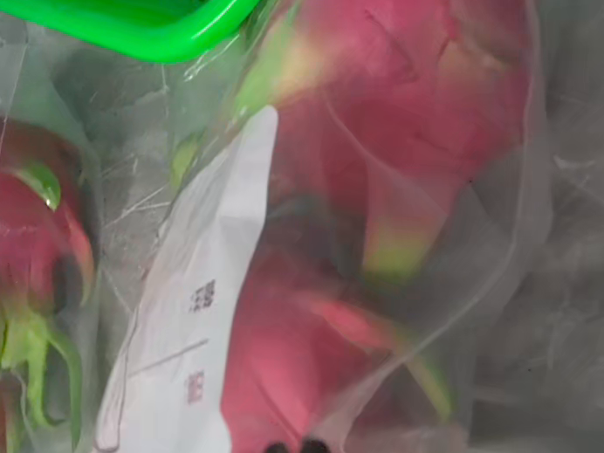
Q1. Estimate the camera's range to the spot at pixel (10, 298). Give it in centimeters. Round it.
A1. The z-distance from the camera to the spot at pixel (10, 298) is 36 centimeters.

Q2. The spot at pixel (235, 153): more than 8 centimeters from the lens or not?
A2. yep

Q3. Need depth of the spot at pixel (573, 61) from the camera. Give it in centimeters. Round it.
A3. From the lens, the spot at pixel (573, 61) is about 23 centimeters away.

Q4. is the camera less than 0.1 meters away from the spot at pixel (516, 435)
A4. nope

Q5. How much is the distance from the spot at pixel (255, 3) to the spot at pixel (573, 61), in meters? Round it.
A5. In the real scene, the spot at pixel (255, 3) and the spot at pixel (573, 61) are separated by 0.13 meters, point to point.

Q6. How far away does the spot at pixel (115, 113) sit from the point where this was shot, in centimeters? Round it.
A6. In camera coordinates, the spot at pixel (115, 113) has a depth of 42 centimeters.

